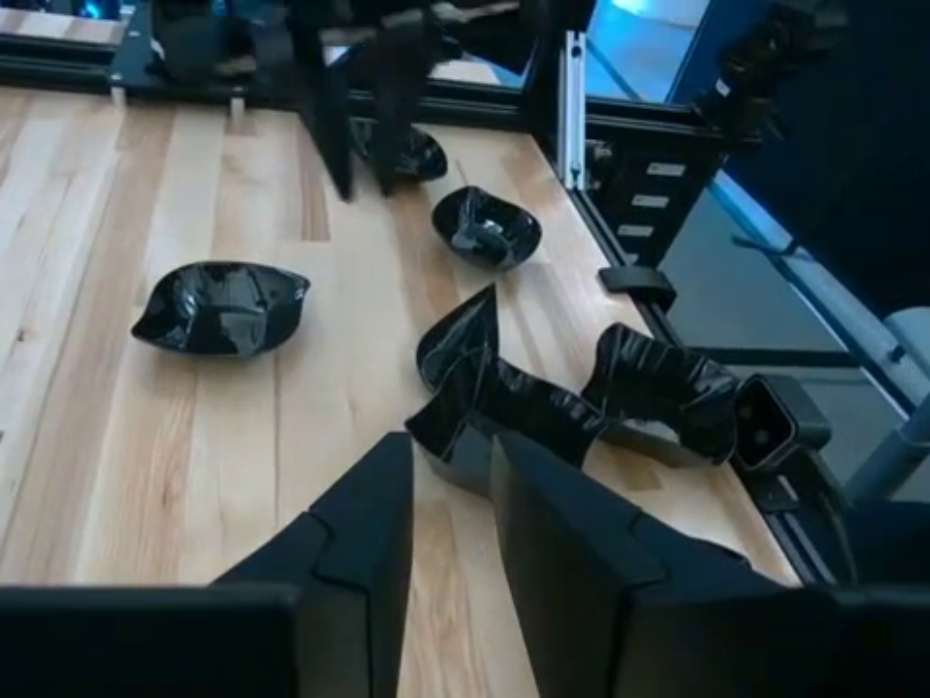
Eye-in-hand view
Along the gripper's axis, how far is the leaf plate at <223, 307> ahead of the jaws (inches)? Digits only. 10.2
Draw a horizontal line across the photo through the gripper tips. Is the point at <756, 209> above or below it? above
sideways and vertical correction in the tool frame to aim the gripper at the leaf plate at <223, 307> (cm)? left 11.4, then down 4.4
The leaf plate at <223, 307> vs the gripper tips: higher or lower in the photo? higher
